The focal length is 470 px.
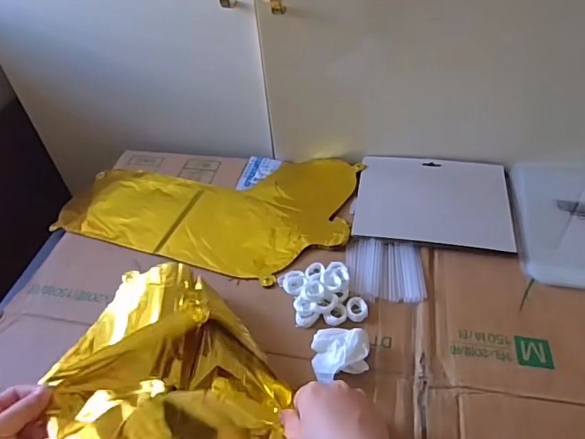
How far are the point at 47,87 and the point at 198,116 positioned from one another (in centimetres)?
30.3

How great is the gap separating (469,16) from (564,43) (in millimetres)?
122

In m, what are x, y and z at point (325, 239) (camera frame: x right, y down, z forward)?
(0.042, 0.025, 0.597)

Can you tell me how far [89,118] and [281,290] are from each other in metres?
0.632

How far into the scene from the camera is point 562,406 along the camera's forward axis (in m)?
0.436

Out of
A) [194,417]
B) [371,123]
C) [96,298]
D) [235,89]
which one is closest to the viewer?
[194,417]

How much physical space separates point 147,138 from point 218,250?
0.532 metres

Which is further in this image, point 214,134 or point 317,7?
point 214,134

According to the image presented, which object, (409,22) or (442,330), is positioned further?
(409,22)

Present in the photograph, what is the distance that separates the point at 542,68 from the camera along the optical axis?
608 millimetres

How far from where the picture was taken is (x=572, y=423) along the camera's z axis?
1.396 feet

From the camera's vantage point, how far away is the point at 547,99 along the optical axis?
0.617 meters

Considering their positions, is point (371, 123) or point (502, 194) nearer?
point (502, 194)

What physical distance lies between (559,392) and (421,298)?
0.155 m

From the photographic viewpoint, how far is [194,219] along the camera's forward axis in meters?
0.640

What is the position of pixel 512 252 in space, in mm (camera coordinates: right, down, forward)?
(264, 40, 567)

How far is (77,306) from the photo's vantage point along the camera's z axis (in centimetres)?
55.6

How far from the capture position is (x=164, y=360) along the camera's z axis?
46.9cm

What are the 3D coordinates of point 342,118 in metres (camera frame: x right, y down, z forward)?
(0.078, -0.157, 0.735)

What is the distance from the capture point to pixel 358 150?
0.742m

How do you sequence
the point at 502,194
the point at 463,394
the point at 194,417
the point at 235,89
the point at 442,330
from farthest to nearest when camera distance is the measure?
1. the point at 235,89
2. the point at 502,194
3. the point at 442,330
4. the point at 463,394
5. the point at 194,417

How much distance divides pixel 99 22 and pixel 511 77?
70.5cm

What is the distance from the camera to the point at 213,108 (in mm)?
1044
